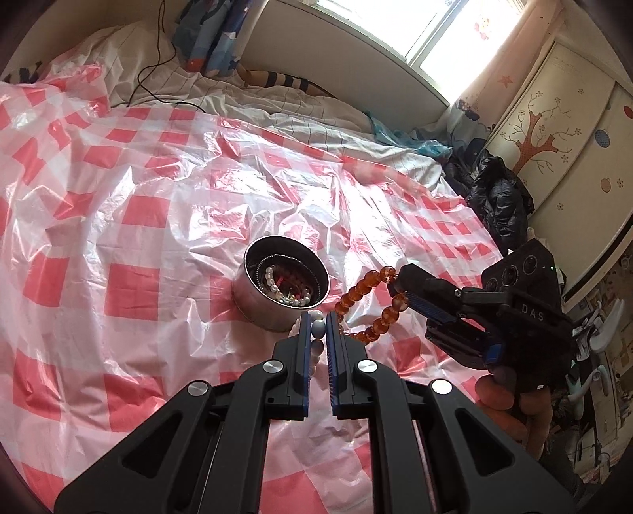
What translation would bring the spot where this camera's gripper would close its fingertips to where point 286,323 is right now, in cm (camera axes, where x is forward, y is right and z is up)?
(10.9, -2.8, -3.1)

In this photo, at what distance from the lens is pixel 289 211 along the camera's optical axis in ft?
1.287

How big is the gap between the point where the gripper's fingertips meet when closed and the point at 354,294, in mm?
48

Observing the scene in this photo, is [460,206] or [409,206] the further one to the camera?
[460,206]

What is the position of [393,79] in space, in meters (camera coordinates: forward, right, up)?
(0.923, 0.391, 0.880)

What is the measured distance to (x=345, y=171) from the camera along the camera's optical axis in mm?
616

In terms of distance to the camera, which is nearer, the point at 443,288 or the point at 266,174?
the point at 443,288

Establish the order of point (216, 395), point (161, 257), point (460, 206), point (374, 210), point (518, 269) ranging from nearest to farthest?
point (216, 395) → point (518, 269) → point (161, 257) → point (374, 210) → point (460, 206)

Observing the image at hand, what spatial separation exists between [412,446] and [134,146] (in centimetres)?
48.4

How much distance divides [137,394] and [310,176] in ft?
1.586

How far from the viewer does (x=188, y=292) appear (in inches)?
8.68

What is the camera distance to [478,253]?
0.654 meters

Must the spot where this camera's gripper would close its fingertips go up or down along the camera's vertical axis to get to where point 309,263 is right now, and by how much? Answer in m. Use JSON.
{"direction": "up", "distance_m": 0.028}

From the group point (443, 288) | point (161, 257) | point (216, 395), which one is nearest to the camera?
point (216, 395)

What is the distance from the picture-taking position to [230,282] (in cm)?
25.8

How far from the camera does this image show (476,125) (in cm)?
101.9

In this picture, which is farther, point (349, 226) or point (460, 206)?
point (460, 206)

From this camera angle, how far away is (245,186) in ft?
1.256

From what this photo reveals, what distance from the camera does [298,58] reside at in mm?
756

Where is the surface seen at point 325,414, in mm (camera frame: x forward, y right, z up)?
(205, 10, -155)

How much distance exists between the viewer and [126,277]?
18.5cm

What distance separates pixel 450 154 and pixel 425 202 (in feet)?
1.885

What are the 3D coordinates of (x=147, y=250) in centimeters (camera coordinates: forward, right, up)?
(21.4, -17.7, 0.8)

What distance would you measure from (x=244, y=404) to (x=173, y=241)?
0.765 feet

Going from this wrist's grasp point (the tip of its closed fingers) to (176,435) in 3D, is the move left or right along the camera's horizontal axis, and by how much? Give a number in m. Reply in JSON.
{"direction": "left", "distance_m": 0.036}

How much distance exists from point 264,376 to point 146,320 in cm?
17.5

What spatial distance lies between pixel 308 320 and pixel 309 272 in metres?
0.178
